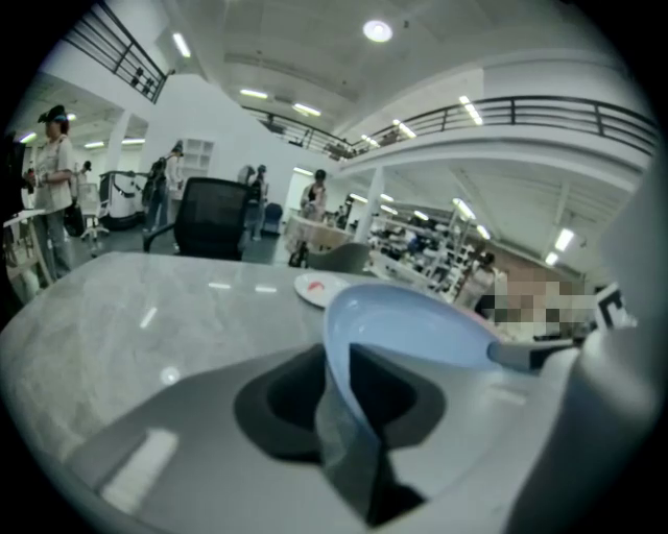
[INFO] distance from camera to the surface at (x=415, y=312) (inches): 6.9
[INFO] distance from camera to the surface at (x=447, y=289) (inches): 126.6
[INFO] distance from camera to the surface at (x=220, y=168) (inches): 98.8
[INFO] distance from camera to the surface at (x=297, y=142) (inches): 173.2
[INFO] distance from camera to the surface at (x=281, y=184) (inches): 131.6
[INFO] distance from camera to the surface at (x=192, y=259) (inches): 11.7
